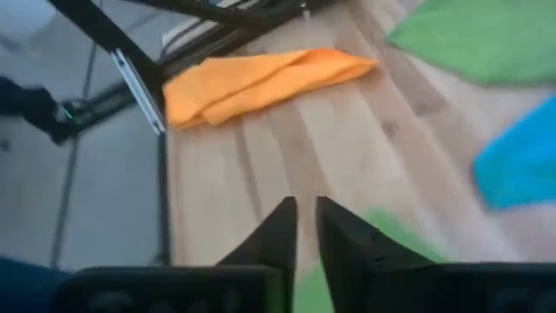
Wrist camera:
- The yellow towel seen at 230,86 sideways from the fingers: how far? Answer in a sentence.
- It's 8.9 cm left.
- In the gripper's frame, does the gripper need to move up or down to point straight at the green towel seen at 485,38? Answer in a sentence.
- It's up in the gripper's frame.
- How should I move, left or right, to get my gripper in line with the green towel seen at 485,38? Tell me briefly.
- Looks like right.
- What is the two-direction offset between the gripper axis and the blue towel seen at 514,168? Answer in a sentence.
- Move 22.1 cm right and 5.1 cm down.
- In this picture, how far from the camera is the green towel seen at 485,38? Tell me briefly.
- About 35.1 cm from the camera.
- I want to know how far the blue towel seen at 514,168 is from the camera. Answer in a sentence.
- I'd estimate 27.5 cm.
